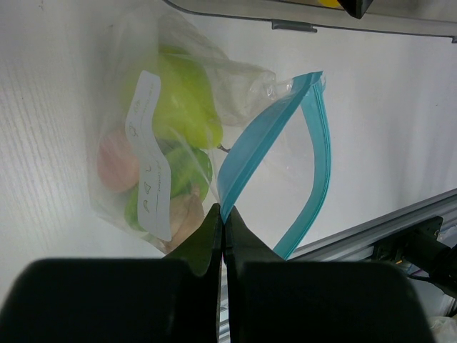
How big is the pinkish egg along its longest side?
Approx. 5.2cm.
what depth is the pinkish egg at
Approx. 25.8cm.
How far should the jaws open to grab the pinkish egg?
Approx. 3.7cm.
